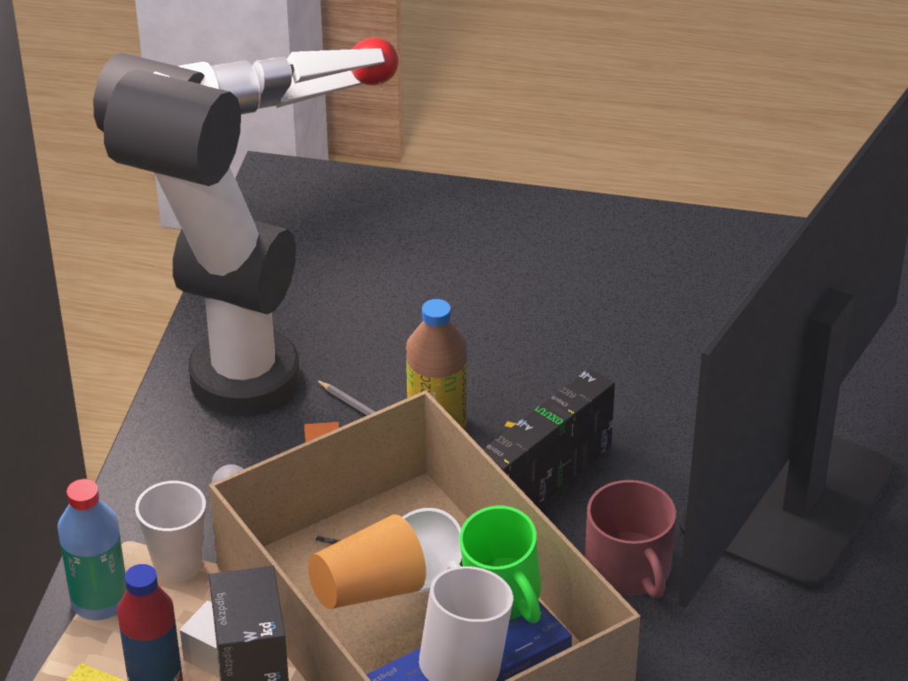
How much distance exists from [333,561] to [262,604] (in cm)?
10.8

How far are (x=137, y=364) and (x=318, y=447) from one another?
1.47 meters

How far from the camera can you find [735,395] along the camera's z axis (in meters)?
2.07

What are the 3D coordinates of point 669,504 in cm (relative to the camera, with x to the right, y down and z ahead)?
(22.2, 16.9, 229.0)

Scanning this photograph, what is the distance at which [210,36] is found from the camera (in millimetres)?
3694

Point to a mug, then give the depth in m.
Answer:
(465, 625), 2.043 m

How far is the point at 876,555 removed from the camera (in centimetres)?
233.7

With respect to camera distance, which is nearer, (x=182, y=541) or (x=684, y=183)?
(x=182, y=541)

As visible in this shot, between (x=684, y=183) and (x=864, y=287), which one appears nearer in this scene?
(x=864, y=287)

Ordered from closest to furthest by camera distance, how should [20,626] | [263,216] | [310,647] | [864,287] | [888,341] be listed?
[310,647]
[864,287]
[888,341]
[263,216]
[20,626]

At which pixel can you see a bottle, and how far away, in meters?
[439,361], 2.380 meters

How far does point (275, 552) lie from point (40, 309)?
2.854 ft

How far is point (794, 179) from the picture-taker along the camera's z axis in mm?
4094

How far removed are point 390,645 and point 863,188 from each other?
658 millimetres

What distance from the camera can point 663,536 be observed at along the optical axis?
2256 millimetres

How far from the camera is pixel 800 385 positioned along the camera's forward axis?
2255mm

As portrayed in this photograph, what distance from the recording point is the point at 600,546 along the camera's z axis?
7.439ft

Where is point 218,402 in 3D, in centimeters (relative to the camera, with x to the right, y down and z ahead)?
(-26.4, 6.9, 249.0)

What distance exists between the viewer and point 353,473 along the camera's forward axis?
2.36m
